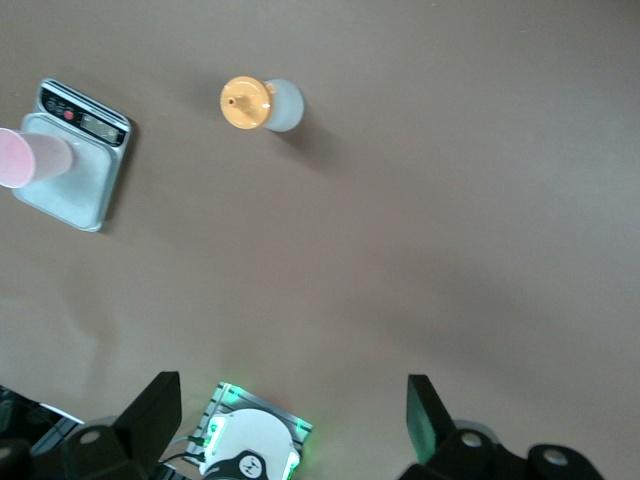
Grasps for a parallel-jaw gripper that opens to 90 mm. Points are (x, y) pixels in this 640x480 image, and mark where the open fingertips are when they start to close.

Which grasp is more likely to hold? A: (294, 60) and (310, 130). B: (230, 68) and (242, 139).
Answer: B

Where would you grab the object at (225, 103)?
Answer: [[253, 137], [254, 67]]

